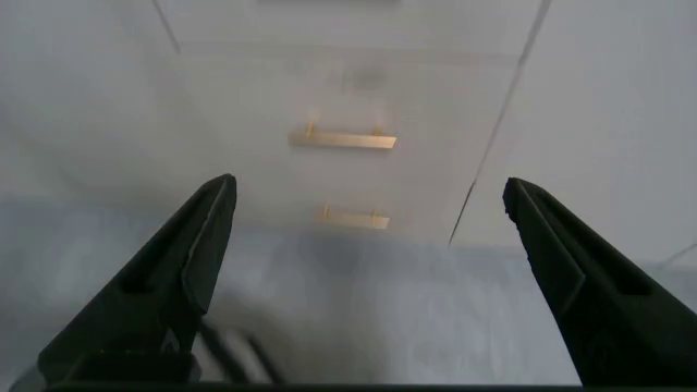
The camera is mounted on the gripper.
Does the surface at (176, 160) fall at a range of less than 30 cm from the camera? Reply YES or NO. NO
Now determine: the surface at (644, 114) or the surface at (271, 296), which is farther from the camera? surface at (271, 296)
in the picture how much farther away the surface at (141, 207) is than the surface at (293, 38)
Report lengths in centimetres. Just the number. 45.9
